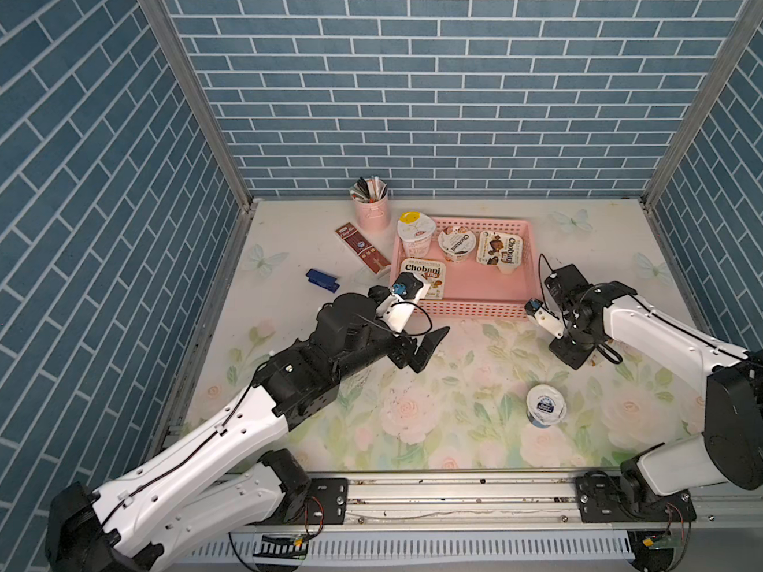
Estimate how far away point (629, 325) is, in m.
0.59
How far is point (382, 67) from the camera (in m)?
0.96
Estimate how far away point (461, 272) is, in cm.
106.4
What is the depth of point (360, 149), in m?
1.13
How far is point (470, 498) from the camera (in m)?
0.77
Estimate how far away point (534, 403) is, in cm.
80.3
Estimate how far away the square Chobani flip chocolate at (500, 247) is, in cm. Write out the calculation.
Actual size ≈ 11.7 cm
Opposite edges: (477, 247), (524, 247)
Size in pixels = 524 - 477 = 47 px
Focal length ≈ 430 px
Depth = focal length · actual size / size in pixels = 430 · 11.7 / 47 = 107.0 cm
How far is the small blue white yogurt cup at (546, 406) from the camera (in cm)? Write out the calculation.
Actual size ≈ 8.0 cm
Opposite edges: (546, 383), (546, 428)
Size in pixels = 428 - 383 = 45 px
Depth = focal length · actual size / size in pixels = 430 · 8.0 / 45 = 76.4 cm
